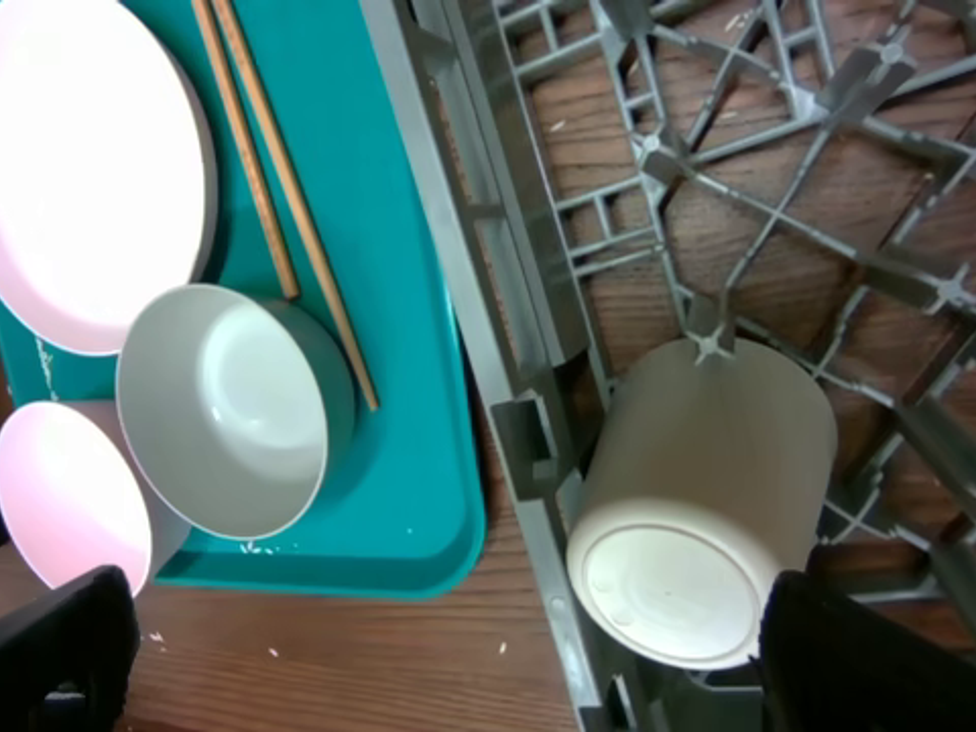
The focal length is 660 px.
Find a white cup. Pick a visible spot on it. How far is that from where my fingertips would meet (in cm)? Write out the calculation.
Where the fingertips would meet: pixel (444, 605), depth ≈ 9.5 cm
White cup: pixel (694, 539), depth ≈ 15.8 cm
Ahead = object depth - fingertip depth = 15.8 - 9.5 = 6.3 cm
Right of the fingertips ≈ 6.0 cm
Down from the fingertips ≈ 0.8 cm
Distance = √(ahead² + right² + down²) = √(6.3² + 6.0² + 0.8²) = 8.7 cm
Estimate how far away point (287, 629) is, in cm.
37.7
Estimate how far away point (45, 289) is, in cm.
38.0
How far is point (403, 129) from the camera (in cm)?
18.0
